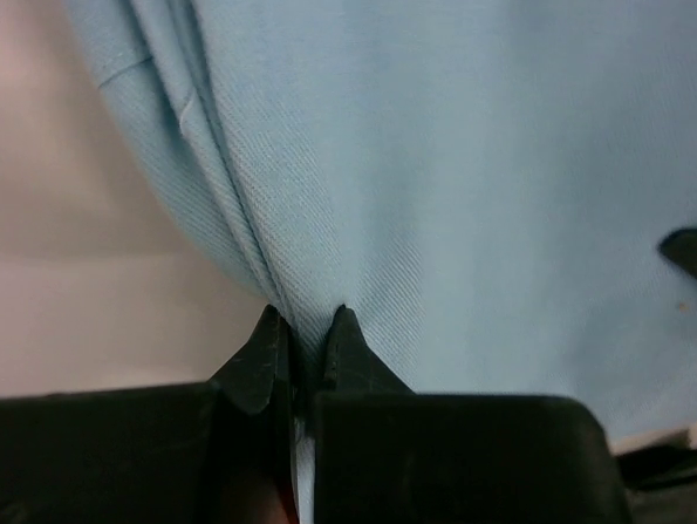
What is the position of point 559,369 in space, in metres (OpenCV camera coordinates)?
(0.098, 0.050, 0.212)

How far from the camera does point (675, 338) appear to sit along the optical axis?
22.0 centimetres

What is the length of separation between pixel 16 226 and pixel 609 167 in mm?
210

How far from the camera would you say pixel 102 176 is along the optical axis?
143 millimetres

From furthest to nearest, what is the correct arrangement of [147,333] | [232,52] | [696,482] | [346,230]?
[696,482] → [147,333] → [346,230] → [232,52]

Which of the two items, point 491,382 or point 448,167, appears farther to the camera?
point 491,382

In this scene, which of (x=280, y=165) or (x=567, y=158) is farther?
(x=567, y=158)

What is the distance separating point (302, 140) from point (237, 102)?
21mm

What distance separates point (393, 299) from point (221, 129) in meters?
0.077

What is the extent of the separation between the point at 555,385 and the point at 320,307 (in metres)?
0.142

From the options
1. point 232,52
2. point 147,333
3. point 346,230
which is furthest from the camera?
point 147,333

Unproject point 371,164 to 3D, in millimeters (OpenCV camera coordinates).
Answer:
(7, -31, 145)

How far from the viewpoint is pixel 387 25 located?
0.135 meters

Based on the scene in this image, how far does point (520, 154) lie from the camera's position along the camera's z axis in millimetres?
170

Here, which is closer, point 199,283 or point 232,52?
point 232,52

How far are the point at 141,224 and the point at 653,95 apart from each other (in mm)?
189

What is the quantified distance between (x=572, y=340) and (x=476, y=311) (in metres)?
0.058

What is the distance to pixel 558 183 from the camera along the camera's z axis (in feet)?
0.586

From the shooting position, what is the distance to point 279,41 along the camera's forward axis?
120 mm

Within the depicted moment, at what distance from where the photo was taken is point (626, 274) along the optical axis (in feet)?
0.654

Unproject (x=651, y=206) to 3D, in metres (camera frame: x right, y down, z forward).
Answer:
(0.124, -0.023, 0.187)

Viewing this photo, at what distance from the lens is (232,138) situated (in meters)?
0.115

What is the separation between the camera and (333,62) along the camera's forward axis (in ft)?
0.428
